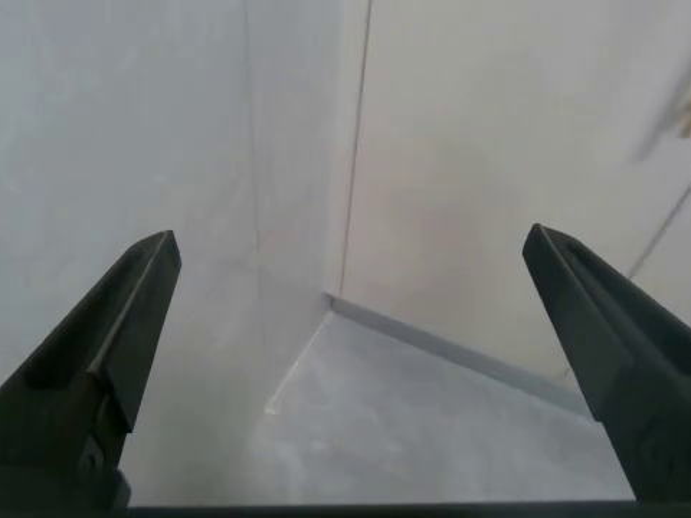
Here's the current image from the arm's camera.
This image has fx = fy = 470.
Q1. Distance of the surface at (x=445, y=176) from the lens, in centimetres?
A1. About 61.3cm from the camera.

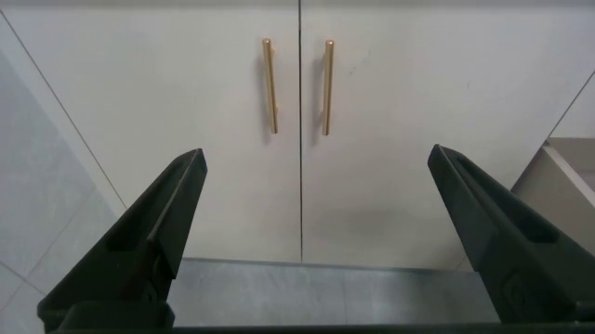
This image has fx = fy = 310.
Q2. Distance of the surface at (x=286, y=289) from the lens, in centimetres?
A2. About 80.0cm from the camera.

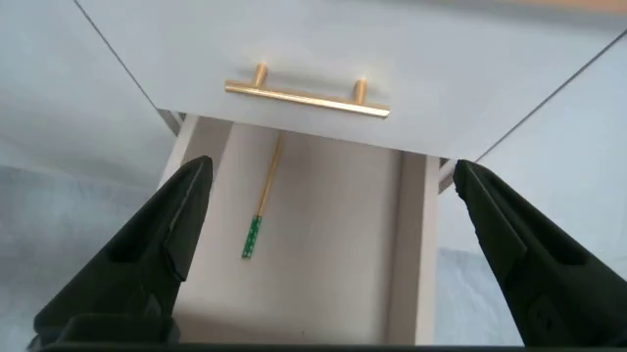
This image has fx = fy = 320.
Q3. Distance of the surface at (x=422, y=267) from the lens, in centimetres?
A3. About 34.6cm from the camera.

